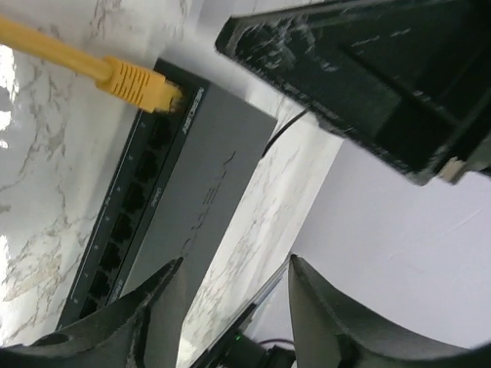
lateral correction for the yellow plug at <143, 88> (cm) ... 3 to the left
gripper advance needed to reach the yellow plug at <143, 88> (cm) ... 3
